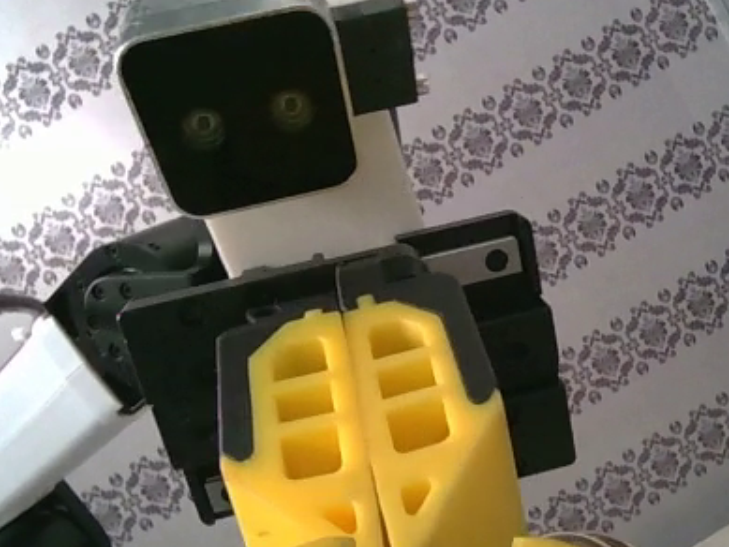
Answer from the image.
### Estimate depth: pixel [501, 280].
Close to 187 mm.

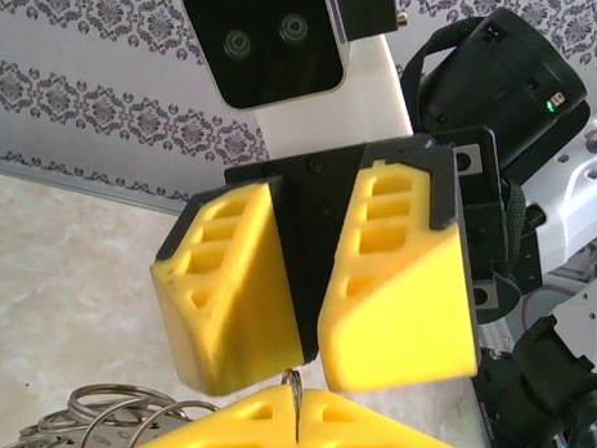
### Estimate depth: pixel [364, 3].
Close to 148 mm.

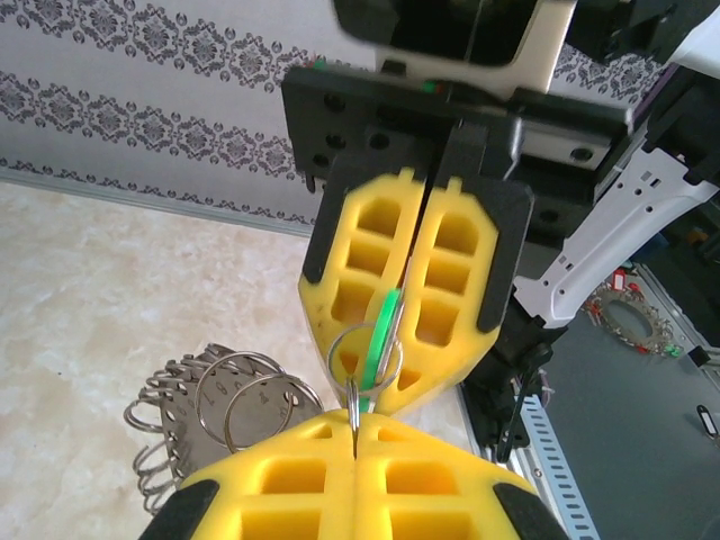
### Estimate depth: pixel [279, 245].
Close to 657 mm.

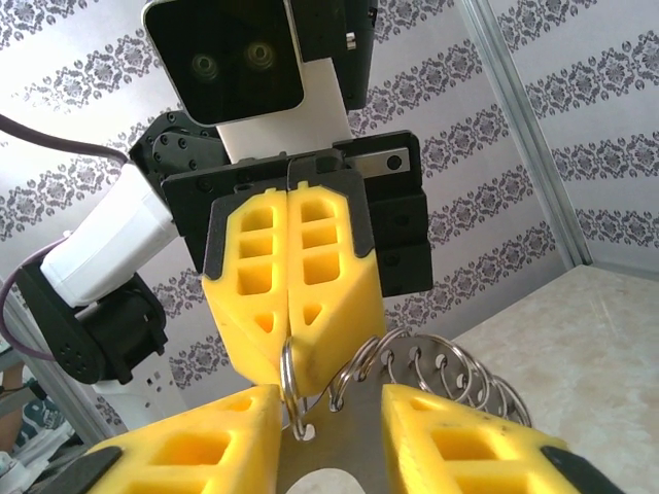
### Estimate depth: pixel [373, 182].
Close to 166 mm.

